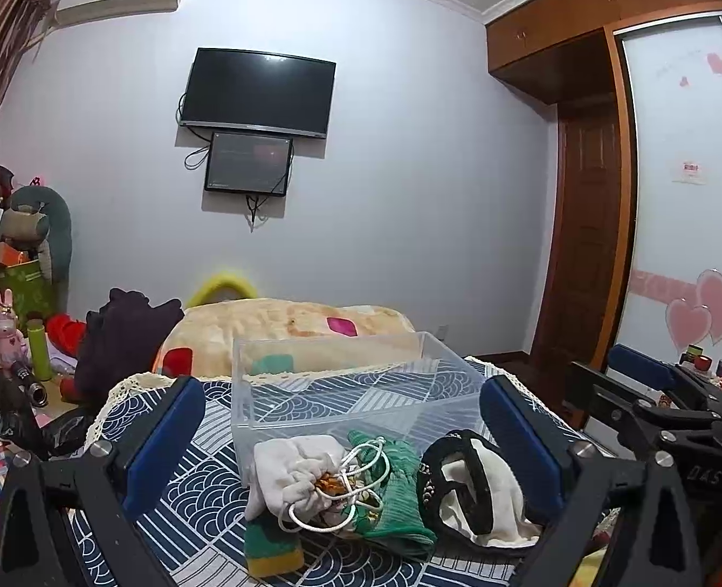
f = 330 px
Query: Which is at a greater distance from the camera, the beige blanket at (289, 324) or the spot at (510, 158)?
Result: the spot at (510, 158)
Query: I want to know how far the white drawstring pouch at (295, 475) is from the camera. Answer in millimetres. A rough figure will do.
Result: 179 mm
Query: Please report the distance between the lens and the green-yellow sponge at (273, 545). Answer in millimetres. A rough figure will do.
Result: 165 mm
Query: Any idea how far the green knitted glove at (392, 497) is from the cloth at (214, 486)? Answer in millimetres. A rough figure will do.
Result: 161 mm
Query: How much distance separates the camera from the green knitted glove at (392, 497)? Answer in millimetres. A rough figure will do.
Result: 193 mm
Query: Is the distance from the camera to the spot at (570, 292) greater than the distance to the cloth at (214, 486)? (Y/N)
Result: Y
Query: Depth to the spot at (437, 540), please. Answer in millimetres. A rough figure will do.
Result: 191 mm
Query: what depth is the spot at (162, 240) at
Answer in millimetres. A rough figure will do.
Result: 1404 mm
